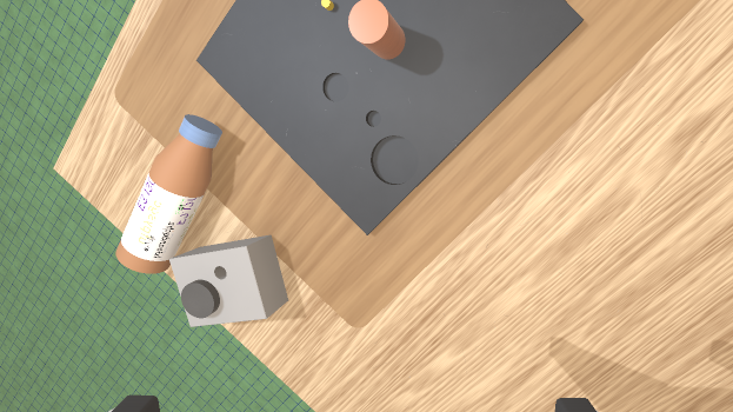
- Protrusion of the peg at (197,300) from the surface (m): 0.008
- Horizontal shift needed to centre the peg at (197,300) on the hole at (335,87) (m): 0.208
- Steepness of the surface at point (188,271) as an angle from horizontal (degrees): 0
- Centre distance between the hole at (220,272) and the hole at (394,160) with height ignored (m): 0.171
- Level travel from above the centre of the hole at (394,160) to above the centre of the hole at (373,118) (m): 0.036
